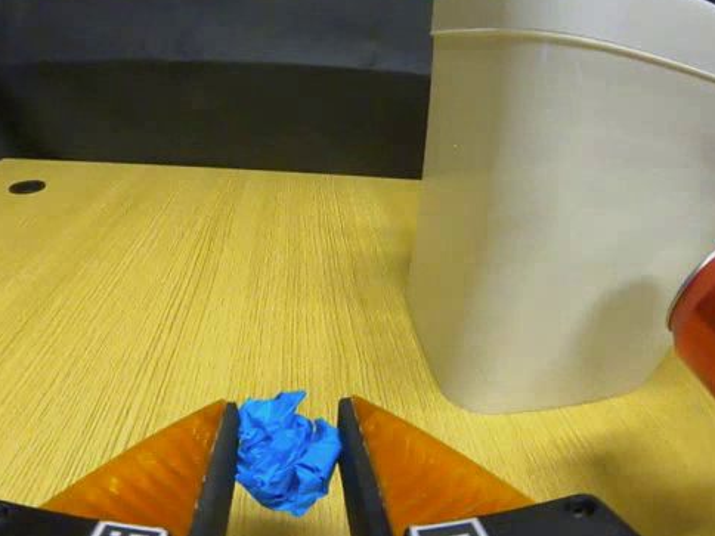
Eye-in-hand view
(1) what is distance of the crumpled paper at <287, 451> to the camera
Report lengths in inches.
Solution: 4.6
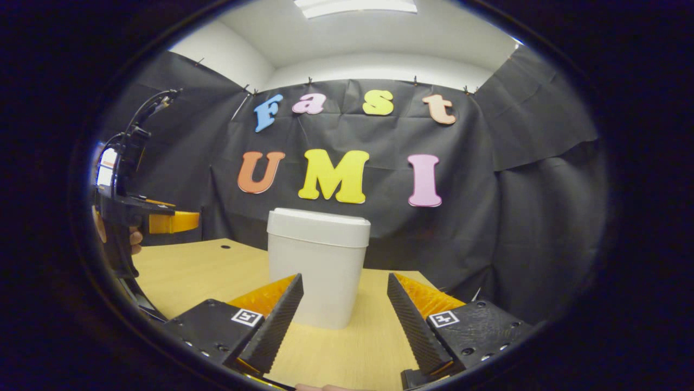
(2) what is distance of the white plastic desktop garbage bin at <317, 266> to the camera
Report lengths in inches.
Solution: 11.1
